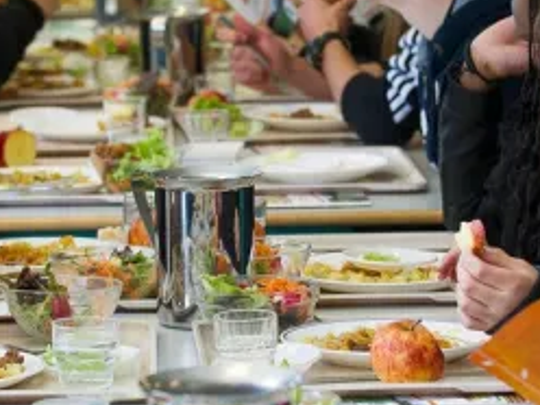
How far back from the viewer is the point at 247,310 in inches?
104

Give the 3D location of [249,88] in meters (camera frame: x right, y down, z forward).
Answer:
(-0.06, -0.31, 5.87)

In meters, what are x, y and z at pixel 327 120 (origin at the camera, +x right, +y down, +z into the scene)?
(0.14, -0.19, 5.21)

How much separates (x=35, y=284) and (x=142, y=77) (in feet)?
8.25

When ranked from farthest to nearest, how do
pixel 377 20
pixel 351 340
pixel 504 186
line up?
pixel 377 20
pixel 504 186
pixel 351 340

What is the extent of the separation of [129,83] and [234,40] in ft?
1.36

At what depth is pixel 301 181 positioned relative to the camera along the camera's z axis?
4.37 meters

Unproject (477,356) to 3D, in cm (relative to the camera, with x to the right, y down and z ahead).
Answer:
(20, 15, 208)

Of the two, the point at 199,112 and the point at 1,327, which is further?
the point at 199,112

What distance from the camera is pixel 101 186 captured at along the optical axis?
431 cm

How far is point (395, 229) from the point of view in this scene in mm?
4134

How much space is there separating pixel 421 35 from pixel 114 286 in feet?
6.57

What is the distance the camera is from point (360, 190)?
427cm

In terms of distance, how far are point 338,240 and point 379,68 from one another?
2.03 m

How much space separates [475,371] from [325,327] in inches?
10.1

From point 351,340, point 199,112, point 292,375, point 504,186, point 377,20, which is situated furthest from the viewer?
point 377,20

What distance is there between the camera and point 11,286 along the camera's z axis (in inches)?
117

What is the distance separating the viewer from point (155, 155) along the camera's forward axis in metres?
4.31

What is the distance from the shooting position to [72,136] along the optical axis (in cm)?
497

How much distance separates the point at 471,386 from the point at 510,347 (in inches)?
24.2

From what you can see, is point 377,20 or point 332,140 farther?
point 377,20

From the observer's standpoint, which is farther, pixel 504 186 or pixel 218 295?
pixel 504 186

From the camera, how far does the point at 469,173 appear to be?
3977 mm
